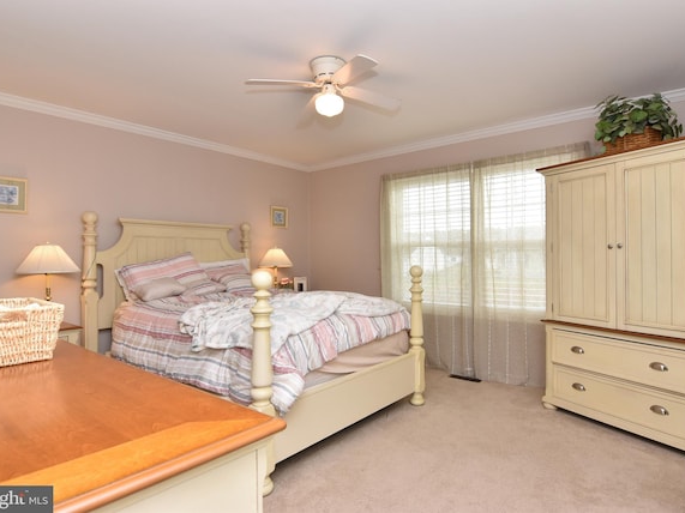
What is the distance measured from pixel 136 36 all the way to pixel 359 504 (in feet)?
8.72

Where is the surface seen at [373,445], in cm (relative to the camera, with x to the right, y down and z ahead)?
(19, 116, 261)

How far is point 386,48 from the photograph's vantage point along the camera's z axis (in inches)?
96.3

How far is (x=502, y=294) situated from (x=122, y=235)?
3.38 m

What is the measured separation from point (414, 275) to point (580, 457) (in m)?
1.52

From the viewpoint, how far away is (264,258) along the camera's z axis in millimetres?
4670

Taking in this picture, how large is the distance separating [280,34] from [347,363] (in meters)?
1.94

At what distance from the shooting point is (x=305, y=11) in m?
2.09

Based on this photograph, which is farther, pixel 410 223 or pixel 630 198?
pixel 410 223

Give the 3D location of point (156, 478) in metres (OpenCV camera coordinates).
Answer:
(-0.26, 0.31, 0.61)

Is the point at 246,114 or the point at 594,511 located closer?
the point at 594,511

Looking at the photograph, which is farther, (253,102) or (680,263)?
(253,102)

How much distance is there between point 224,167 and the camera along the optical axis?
458 cm

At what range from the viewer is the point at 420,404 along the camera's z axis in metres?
3.24

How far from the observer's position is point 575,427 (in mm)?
2800

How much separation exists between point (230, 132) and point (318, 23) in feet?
6.82

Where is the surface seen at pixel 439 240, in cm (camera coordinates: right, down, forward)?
(98, -16, 425)

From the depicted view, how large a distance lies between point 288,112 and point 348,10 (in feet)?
4.82

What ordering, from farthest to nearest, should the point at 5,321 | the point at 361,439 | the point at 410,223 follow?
the point at 410,223, the point at 361,439, the point at 5,321

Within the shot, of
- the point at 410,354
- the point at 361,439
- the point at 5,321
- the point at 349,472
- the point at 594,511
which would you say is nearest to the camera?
the point at 5,321

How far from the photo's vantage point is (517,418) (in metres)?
2.97

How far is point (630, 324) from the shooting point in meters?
2.64

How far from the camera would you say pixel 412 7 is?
80.6 inches
